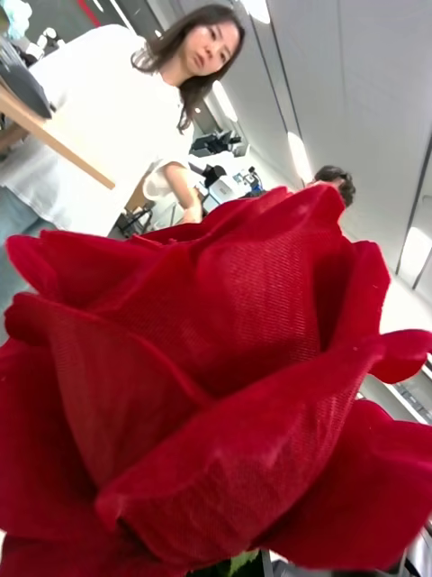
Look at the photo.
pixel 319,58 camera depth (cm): 338
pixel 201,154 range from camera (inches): 84
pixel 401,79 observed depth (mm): 2804
